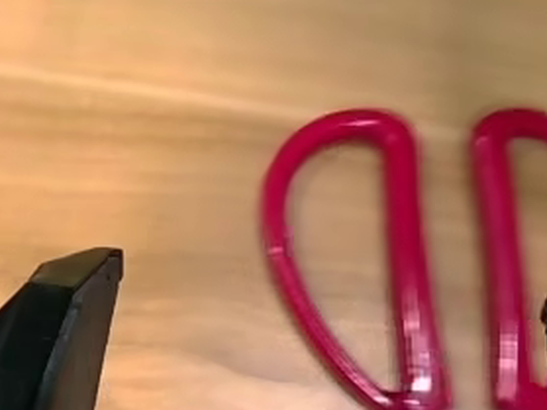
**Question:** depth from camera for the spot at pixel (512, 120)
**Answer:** 20.7 cm.

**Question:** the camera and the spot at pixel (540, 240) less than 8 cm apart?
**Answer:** Nope.

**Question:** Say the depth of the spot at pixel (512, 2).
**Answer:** 23.1 cm.

